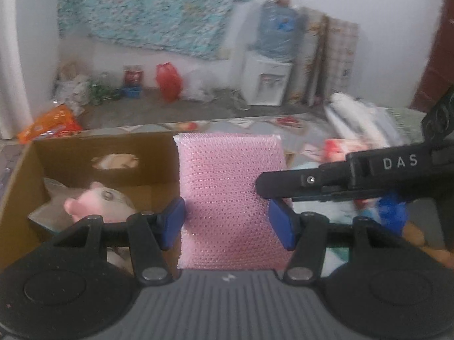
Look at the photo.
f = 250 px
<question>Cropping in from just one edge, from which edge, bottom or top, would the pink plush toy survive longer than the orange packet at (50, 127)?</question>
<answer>Top.</answer>
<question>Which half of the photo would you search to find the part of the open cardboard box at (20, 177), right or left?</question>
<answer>Left.</answer>
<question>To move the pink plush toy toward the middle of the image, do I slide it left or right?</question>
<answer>Right.</answer>
